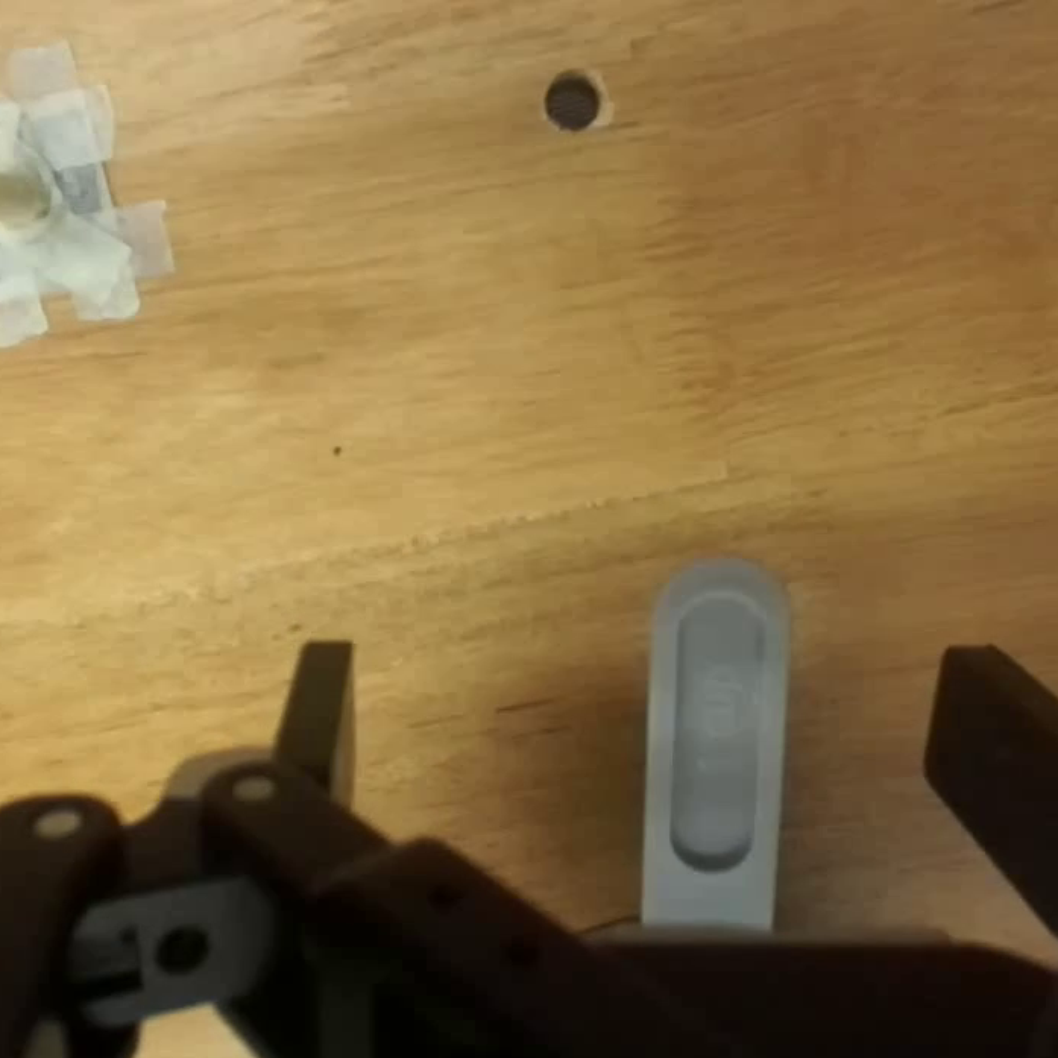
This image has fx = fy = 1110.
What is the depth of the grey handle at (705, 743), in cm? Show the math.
True size ≈ 1.9 cm
Opposite edges: (646, 741), (785, 747)
Size in the image = √((785 - 646)² + (747 - 741)²) = 139 px
Depth = focal length × true size / size in the image = 1110 × 1.9 / 139 = 15.2 cm
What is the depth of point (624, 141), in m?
0.19
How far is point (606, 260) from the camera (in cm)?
19.7
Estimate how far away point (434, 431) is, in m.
0.21
